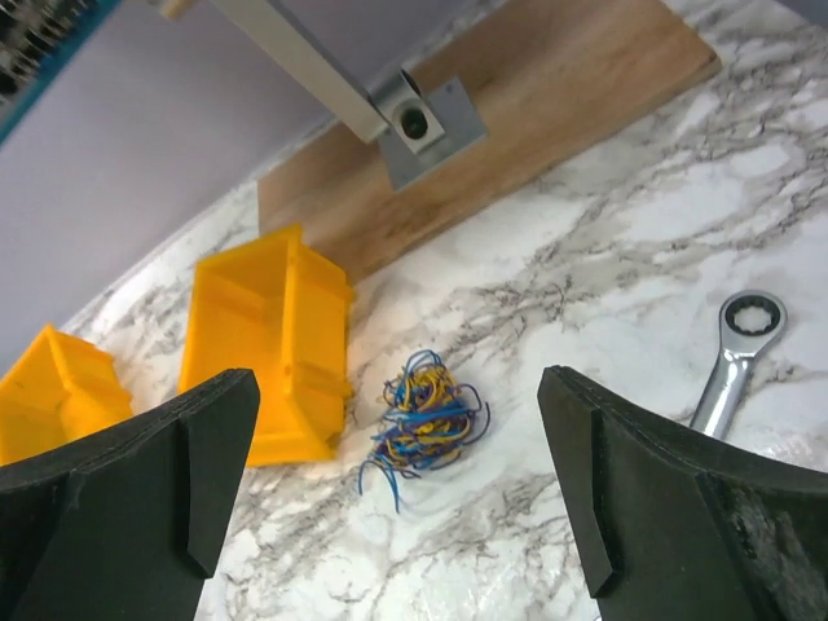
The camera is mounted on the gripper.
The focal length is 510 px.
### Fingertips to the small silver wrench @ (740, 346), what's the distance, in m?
Estimated at 0.229 meters.

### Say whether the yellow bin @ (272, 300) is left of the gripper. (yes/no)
yes

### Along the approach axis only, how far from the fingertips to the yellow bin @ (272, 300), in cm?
24.0 centimeters from the fingertips.

